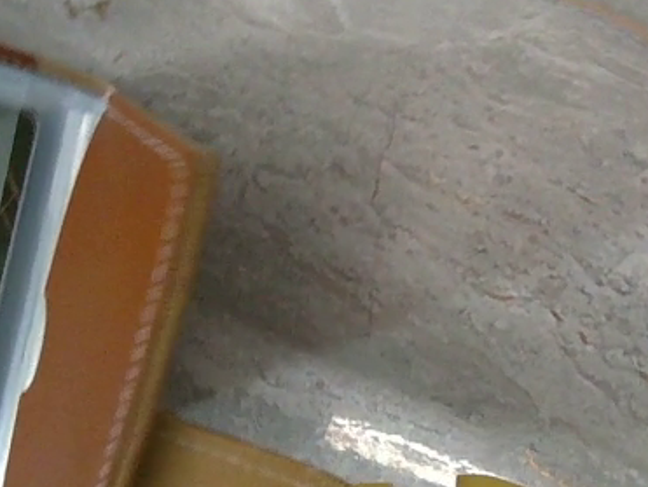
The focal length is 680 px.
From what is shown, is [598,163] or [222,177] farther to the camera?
[222,177]

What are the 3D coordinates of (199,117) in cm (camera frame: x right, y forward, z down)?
(-2.7, 15.5, -2.7)

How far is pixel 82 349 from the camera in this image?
0.130m

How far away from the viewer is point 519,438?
0.448 feet

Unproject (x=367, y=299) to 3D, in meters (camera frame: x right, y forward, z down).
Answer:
(0.010, 0.145, 0.012)

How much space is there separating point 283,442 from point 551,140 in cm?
8.7

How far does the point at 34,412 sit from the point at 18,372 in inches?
0.58

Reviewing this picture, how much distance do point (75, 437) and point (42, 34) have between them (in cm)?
9.3

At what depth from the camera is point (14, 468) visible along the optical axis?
14.5 cm

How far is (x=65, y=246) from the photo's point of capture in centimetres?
13.8

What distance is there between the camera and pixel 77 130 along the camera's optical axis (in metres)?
0.142

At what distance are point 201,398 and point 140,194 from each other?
0.191ft

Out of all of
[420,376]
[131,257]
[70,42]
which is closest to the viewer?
[131,257]

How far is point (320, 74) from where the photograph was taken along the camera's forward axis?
0.145 m

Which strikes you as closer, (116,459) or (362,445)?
(116,459)

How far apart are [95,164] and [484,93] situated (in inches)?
2.97

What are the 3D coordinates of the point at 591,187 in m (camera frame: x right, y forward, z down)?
(0.052, 0.128, -0.011)

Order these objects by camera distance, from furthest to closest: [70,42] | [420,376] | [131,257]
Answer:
[70,42] → [420,376] → [131,257]

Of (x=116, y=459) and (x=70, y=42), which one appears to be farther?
(x=70, y=42)

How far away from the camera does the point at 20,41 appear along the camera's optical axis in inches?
6.60

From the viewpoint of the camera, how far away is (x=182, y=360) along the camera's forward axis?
0.528ft

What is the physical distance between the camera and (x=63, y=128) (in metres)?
0.144

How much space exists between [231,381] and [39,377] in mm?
38
